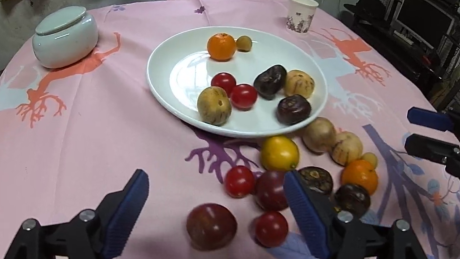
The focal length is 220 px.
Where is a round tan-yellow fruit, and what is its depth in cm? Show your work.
Location: (214, 107)
Edges: (198, 112), (229, 100)
Span in pixels = √((229 − 198)² + (112 − 100)²) = 33 px
Actual span ≈ 3.5 cm
Distance = focal length × actual span / span in pixels = 220 × 3.5 / 33 = 23.3 cm
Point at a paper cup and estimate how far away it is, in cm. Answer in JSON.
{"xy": [301, 11], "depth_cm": 41.3}
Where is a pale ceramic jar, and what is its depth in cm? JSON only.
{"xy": [67, 34], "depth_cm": 29.5}
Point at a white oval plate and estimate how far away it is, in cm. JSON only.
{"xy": [180, 68], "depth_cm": 32.4}
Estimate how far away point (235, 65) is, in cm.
34.5
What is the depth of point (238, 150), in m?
0.233
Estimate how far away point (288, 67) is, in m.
0.349
